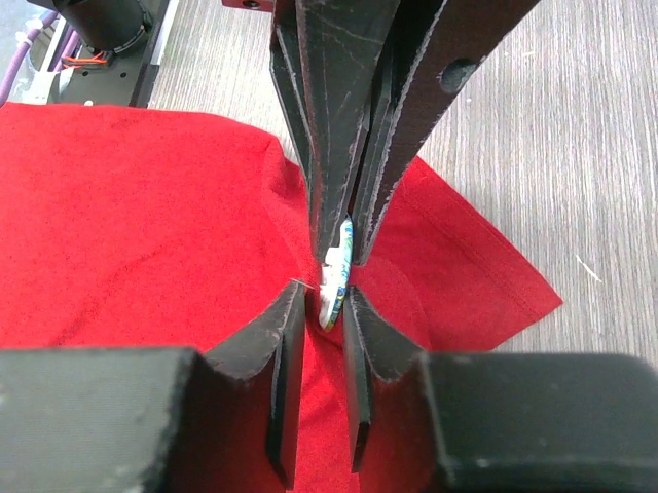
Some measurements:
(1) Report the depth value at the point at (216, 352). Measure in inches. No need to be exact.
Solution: Maybe 3 inches.
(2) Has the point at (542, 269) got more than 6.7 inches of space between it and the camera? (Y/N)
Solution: Y
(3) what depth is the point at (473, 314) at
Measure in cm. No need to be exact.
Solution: 28 centimeters, roughly.
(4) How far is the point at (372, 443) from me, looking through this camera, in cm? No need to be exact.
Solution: Depth: 6 centimeters.
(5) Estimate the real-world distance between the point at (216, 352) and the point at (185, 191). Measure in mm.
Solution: Roughly 280 millimeters.
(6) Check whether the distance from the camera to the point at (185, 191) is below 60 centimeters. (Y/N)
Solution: Y
